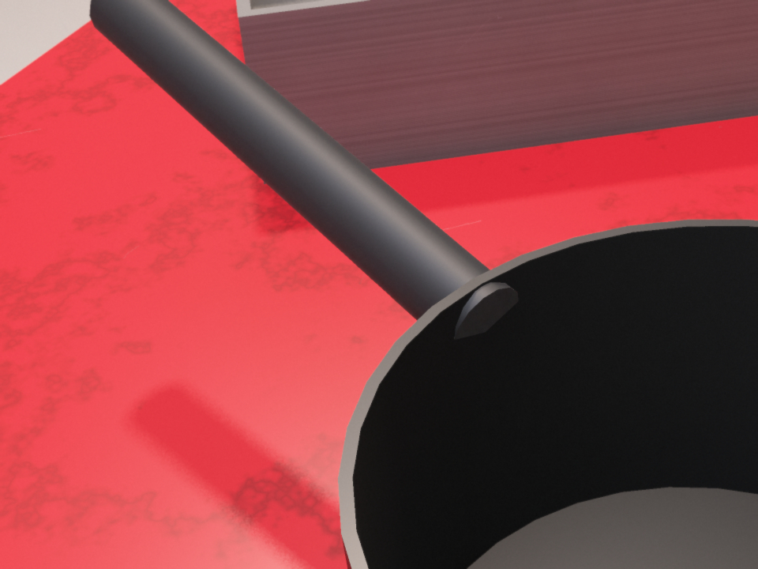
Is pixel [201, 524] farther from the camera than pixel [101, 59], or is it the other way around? pixel [101, 59]
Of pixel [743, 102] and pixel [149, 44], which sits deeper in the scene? pixel [743, 102]
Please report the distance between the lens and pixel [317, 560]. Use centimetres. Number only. 36.7
